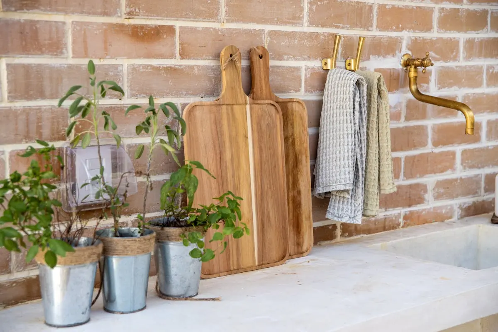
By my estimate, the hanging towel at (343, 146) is 1.9 m from the camera.
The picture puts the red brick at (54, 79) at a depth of 1.6 m.
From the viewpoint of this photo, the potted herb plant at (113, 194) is 1.5 m away.
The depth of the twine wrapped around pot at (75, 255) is 1.4 m.
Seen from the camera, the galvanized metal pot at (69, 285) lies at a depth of 1.4 m.
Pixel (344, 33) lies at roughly 2.0 m from the camera.
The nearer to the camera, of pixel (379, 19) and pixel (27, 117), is pixel (27, 117).
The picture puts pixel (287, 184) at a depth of 1.9 m.
